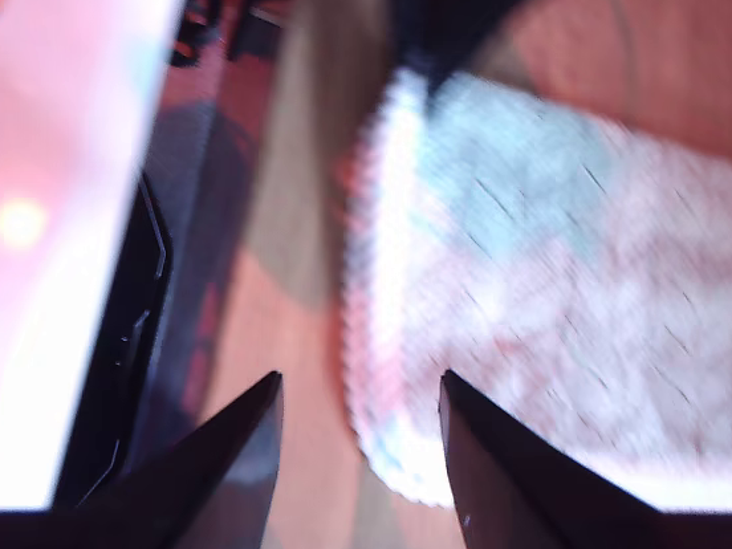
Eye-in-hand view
- What's the 3D distance the spot at pixel 541,471 to the spot at pixel 683,162? Use millimeters. A rough figure will do.
= 202
- distance the spot at pixel 234,288 and the spot at pixel 662,318
Use millimeters. A rough figure will do.
= 155
- Is the spot at pixel 541,471 set back farther from the camera than the spot at pixel 516,106? Yes or no?
= No
